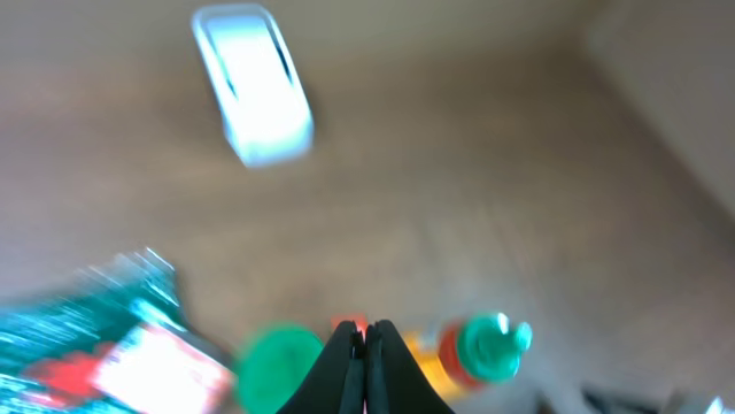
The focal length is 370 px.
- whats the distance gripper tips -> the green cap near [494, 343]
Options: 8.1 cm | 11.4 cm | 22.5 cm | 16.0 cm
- 16.0 cm
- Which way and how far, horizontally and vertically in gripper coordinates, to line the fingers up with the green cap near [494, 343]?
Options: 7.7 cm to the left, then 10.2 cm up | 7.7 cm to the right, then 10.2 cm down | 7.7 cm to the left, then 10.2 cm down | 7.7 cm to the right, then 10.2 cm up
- 7.7 cm to the right, then 10.2 cm down
